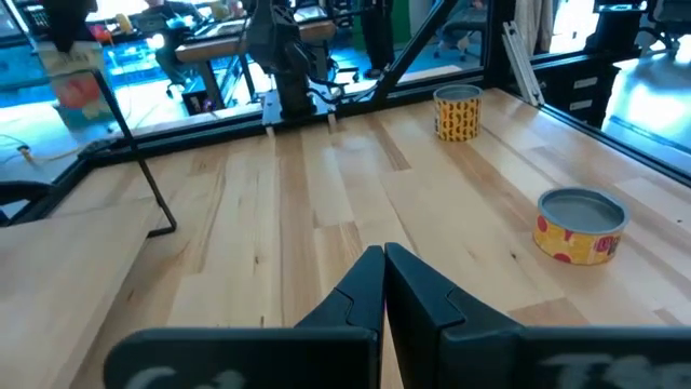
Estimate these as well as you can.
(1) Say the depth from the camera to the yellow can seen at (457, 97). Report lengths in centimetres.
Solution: 47.2cm
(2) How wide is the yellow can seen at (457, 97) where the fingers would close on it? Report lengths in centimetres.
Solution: 5.4cm
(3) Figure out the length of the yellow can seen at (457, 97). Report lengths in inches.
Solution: 3.2in
